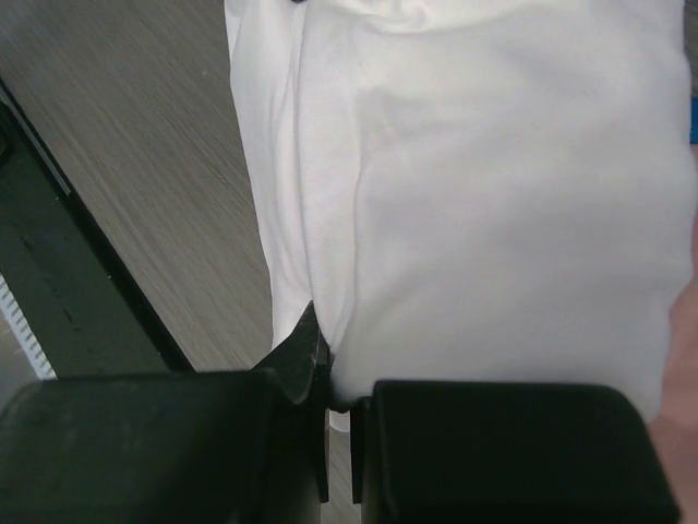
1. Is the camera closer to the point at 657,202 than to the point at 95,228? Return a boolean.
True
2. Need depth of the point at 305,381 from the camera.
~8.0 cm.
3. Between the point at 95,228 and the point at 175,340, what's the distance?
~14.3 cm.
